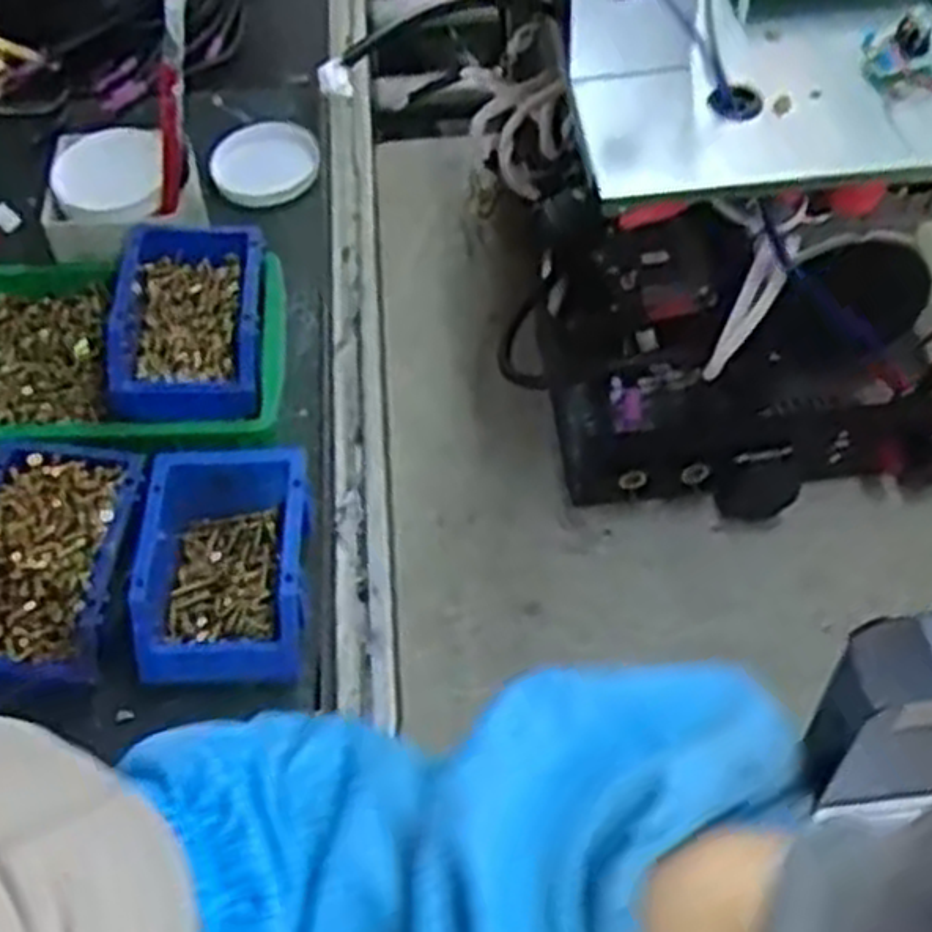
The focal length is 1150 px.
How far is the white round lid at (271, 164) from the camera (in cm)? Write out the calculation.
Opposite edges: (207, 164), (321, 164)
Physical span ≈ 10.8 cm
Span in pixels = 321 - 207 = 114 px
Distance from the camera = focal length * physical span / span in pixels = 1150 * 10.8 / 114 = 108.9 cm
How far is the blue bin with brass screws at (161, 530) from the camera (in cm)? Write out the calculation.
Opposite edges: (218, 450), (218, 684)
Physical span ≈ 16.0 cm
Span in pixels = 684 - 450 = 234 px
Distance from the camera = focal length * physical span / span in pixels = 1150 * 16.0 / 234 = 78.6 cm
